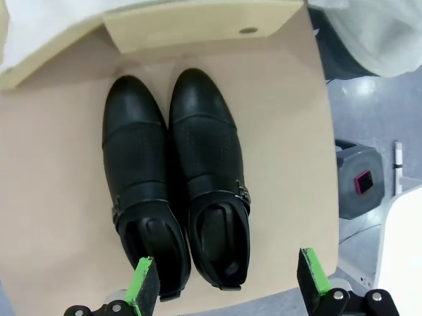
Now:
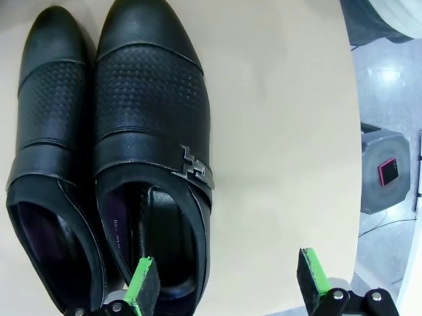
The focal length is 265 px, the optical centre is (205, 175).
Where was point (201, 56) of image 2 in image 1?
[232, 117]
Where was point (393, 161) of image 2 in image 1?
[368, 172]
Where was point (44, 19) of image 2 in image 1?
[124, 86]
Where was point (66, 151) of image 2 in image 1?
[163, 184]
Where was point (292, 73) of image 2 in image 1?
[289, 125]
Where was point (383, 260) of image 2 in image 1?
[367, 261]
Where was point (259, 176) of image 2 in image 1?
[269, 195]
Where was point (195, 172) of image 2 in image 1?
[245, 194]
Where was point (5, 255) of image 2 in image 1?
[71, 267]
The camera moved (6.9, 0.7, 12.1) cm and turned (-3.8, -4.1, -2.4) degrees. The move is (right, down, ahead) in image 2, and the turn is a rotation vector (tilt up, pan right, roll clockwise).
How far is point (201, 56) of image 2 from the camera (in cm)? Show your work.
In image 1: (232, 117)
Lens distortion: too large to triangulate
Depth: about 22.2 cm
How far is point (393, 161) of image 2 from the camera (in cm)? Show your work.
In image 1: (368, 172)
Lens distortion: too large to triangulate
Depth: about 75.5 cm
